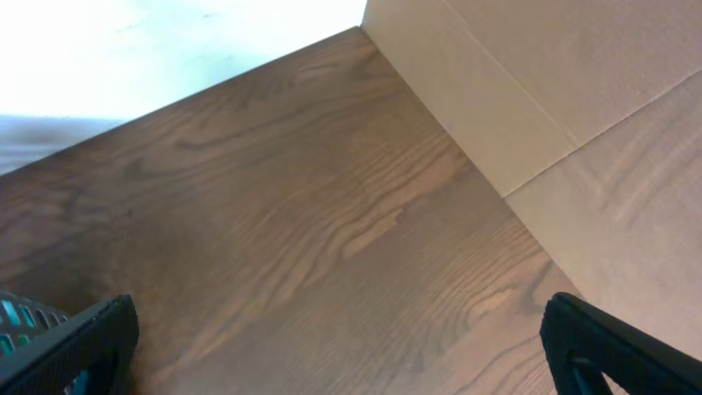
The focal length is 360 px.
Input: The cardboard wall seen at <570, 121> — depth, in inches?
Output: Close to 16.6 in.
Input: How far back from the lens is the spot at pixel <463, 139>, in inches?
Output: That's 23.3 in.
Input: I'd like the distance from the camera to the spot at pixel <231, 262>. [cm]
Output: Roughly 48.7 cm.
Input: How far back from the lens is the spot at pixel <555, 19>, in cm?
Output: Its depth is about 37.9 cm.
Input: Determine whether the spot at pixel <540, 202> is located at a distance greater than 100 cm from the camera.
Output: no
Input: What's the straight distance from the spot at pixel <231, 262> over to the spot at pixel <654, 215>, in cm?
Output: Straight line: 51.6 cm.
